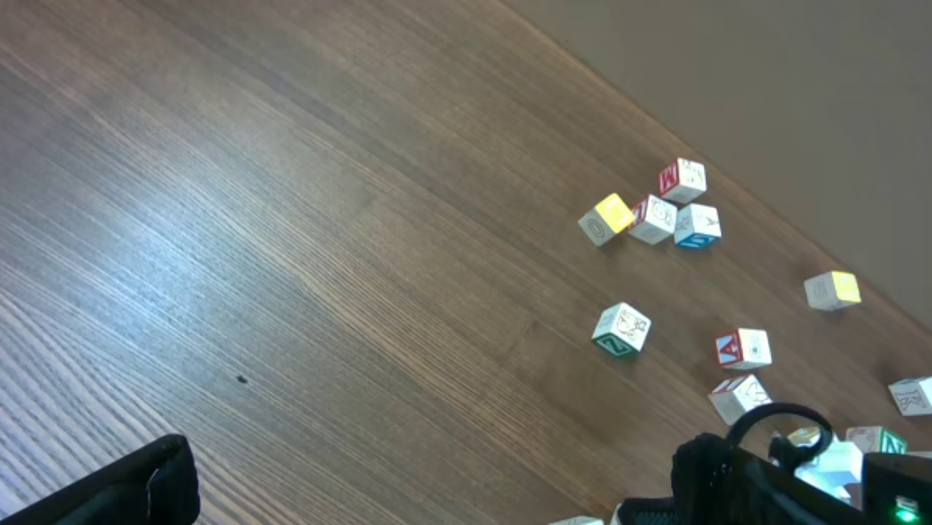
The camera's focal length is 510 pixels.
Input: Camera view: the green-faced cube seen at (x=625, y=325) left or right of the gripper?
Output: right
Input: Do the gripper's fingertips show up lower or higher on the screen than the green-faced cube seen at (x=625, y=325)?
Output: lower
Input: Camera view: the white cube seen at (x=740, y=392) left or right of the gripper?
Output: right
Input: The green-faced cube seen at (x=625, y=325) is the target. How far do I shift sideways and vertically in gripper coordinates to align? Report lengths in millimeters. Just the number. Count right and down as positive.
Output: 145, 137
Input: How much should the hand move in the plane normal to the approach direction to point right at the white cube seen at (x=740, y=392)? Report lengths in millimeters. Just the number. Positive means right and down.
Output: 245, 191
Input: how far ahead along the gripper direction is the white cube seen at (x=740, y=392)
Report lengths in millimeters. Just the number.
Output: 262
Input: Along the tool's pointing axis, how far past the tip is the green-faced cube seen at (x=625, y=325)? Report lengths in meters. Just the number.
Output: 0.278
